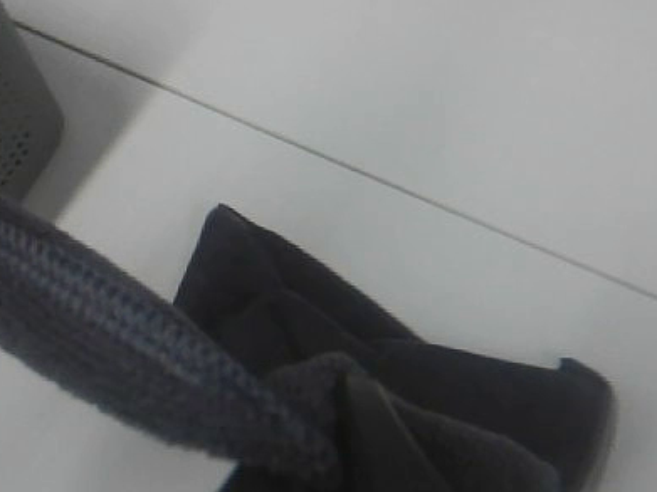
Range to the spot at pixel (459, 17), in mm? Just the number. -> 736
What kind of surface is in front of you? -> It is a smooth, white surface with a thin dark line running across it.
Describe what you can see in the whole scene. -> A crumpled piece of dark fabric lies on a white surface crossed by a thin diagonal line. A blurry, dark ribbed strip reaches in from the left towards the fabric. Part of a grey object with small holes shows at the upper left edge.
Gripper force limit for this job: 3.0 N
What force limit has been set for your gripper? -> The gripper force limit is 3.0 N.
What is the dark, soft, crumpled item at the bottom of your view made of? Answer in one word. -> Fabric
